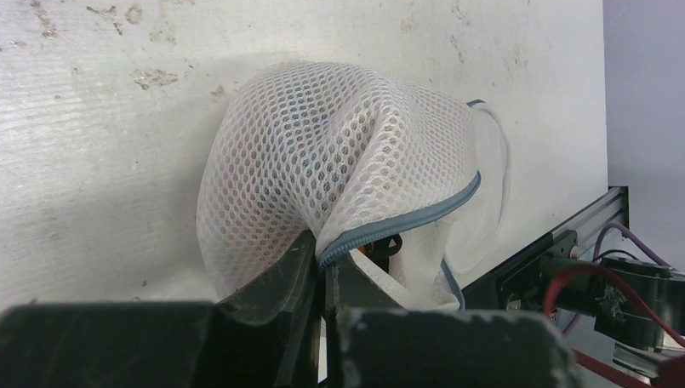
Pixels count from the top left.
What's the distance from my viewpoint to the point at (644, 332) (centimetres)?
35.1 cm
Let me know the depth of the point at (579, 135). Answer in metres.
0.526 m
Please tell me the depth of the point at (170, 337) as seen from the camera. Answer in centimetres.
3.1 cm
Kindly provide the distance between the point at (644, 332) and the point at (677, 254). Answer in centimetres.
36.2 cm
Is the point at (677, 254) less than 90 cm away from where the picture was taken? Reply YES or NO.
YES
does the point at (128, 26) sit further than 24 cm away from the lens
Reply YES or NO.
NO
